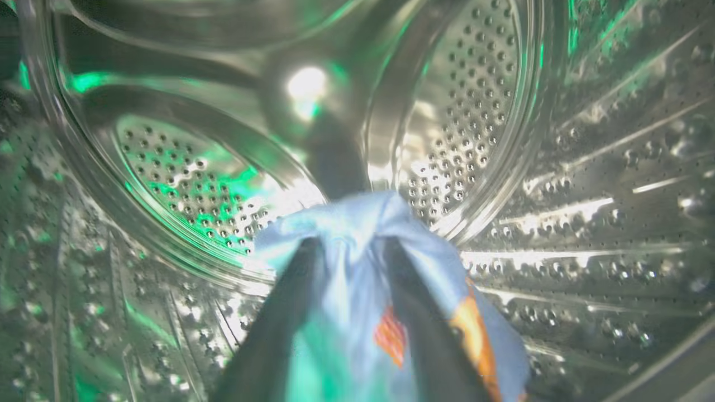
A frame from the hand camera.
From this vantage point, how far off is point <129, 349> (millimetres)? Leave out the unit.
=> 236
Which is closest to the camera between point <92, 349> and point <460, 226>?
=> point <92, 349>
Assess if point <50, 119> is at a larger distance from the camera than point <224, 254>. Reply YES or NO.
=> NO.
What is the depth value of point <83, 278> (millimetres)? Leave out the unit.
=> 233
